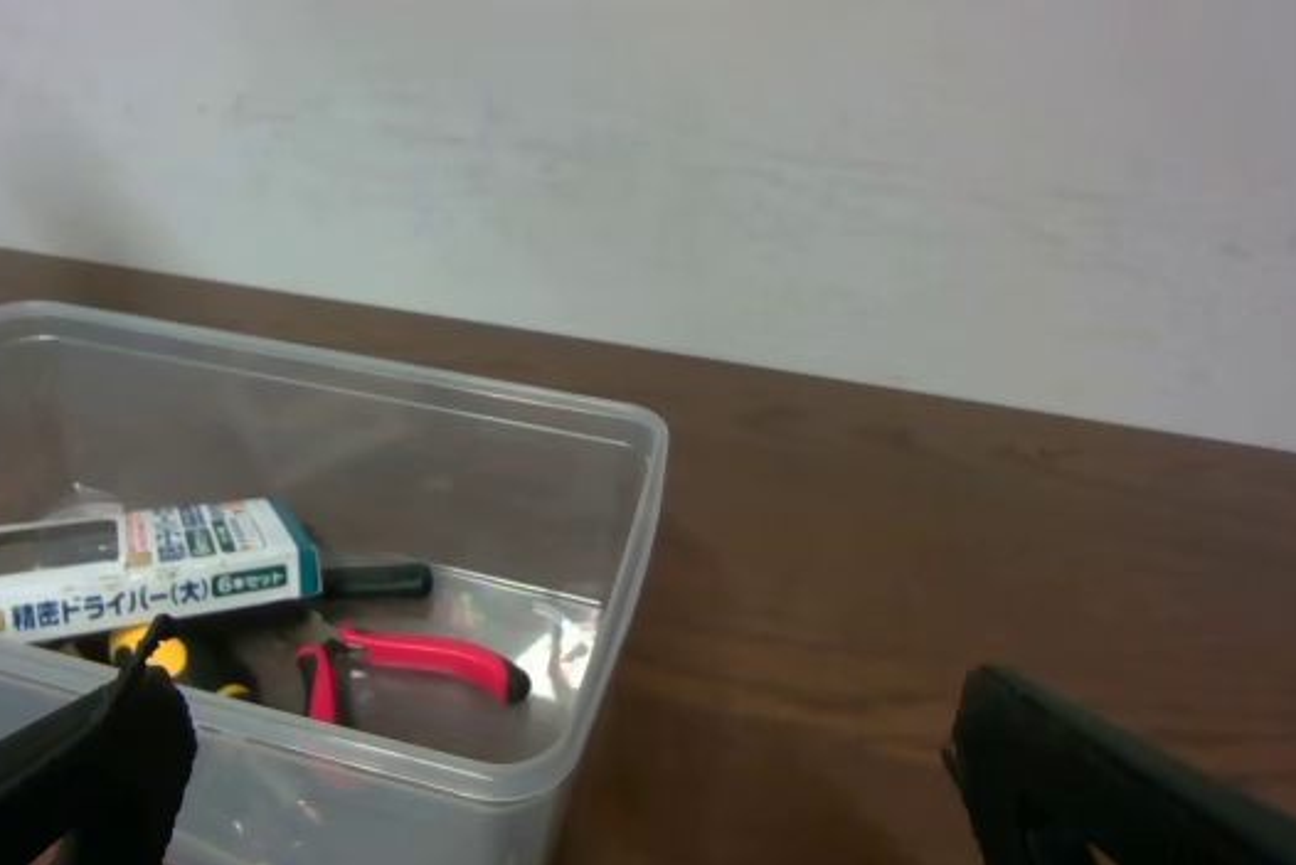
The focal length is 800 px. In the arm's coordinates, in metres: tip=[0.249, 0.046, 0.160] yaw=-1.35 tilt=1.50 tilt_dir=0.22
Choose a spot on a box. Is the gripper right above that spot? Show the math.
Box: at (43, 410)
Where the gripper would land: below the image
Error right in the image ≈ -0.249 m
Error up in the image ≈ 0.274 m
Image right, in the arm's axes = (cos(yaw), sin(yaw)) = (cos(-1.35), sin(-1.35)) = (0.219, -0.976)
Image up, in the arm's axes = (-sin(yaw), cos(yaw)) = (0.976, 0.219)
Move = error right × image right + error up × image up = -0.249 × (0.219, -0.976) + 0.274 × (0.976, 0.219) = (0.213, 0.303) m
New position = tip + move = (0.249, 0.046) + (0.213, 0.303) = (0.462, 0.349) m
Distance to move = √(0.213² + 0.303²) = 0.370 m
Lined up (within 0.02 m)? 0.370 ≥ 0.02, so no
